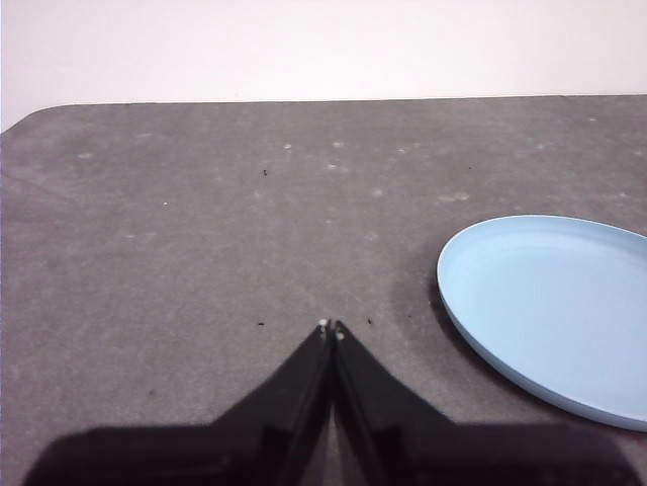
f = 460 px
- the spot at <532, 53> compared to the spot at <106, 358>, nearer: spot at <106, 358>
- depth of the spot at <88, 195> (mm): 456
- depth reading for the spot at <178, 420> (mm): 244
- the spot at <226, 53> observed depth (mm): 702
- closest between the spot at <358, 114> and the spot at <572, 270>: spot at <572, 270>
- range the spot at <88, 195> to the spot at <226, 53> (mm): 355
